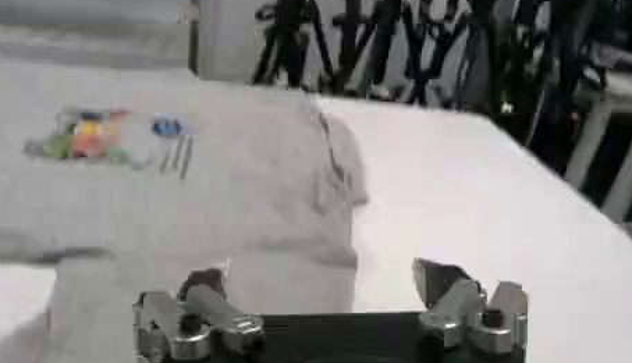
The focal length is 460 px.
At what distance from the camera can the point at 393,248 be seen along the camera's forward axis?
14.57 inches

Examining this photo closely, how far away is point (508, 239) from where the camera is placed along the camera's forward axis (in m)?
0.409

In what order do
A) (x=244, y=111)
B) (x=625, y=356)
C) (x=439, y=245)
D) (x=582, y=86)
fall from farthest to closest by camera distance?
(x=582, y=86), (x=244, y=111), (x=439, y=245), (x=625, y=356)

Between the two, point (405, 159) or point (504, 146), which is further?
point (504, 146)

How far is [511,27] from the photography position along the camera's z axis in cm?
128.0

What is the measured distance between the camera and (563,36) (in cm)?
130.7

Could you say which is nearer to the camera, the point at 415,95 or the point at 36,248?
the point at 36,248

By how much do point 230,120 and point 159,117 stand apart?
8.1 cm

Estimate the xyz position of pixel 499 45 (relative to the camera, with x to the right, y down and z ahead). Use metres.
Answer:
(0.517, -0.385, 1.294)

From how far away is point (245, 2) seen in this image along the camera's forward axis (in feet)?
4.906

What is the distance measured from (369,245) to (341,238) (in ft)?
0.080

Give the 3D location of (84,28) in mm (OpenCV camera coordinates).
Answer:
(-578, -381, 1139)

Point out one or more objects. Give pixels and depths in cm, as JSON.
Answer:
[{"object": "shirt", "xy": [145, 206], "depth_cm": 36.2}]

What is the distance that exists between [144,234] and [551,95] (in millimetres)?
1300

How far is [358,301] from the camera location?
1.006 ft

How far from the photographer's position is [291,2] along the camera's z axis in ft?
3.724

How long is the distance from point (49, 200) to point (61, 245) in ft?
0.204

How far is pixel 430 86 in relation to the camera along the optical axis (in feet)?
4.834
